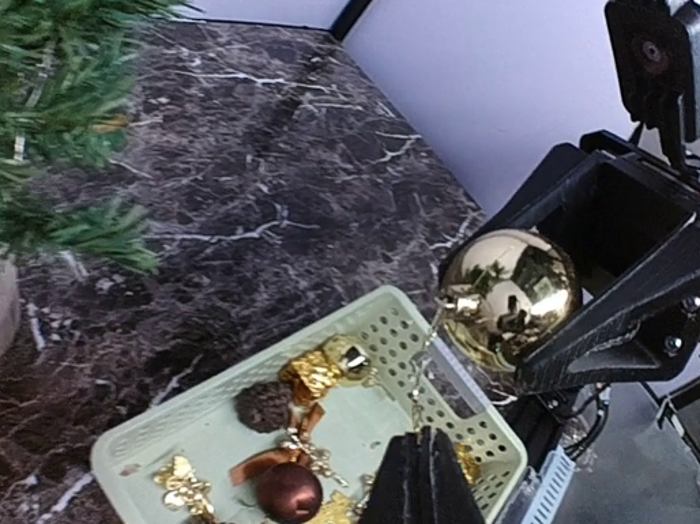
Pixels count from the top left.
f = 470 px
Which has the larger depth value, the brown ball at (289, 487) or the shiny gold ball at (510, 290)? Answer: the brown ball
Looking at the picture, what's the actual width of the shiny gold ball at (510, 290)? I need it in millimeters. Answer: 45 millimeters
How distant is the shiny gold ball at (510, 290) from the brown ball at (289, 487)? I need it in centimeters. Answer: 24 centimeters
